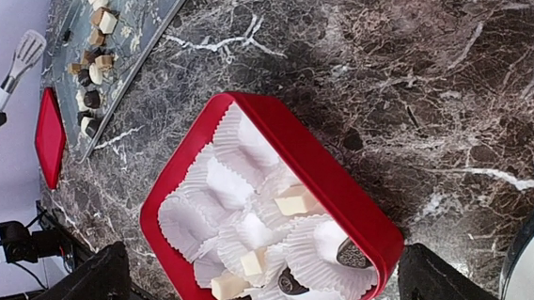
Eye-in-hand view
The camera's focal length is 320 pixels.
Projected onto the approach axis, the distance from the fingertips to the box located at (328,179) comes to 4 inches.
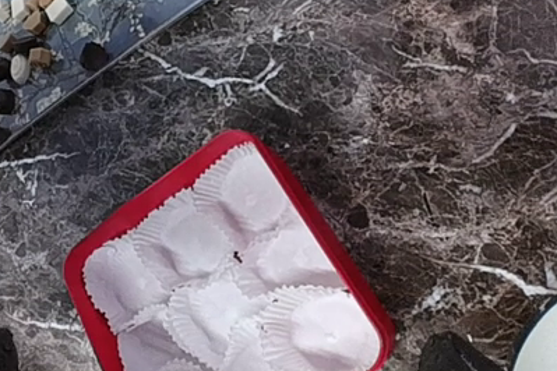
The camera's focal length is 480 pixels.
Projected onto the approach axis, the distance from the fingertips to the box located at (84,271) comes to 8 inches.
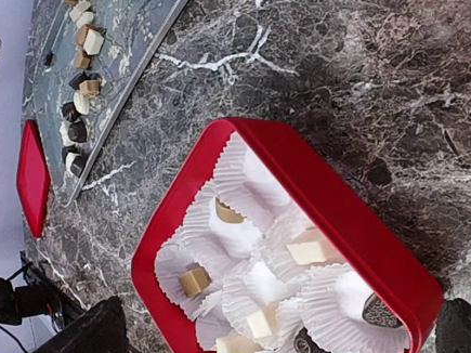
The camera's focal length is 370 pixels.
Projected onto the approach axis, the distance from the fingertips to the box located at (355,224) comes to 4 inches.
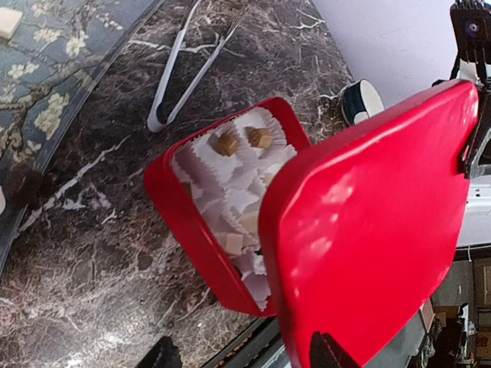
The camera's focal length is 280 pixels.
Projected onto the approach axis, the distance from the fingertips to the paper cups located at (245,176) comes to 9 inches.
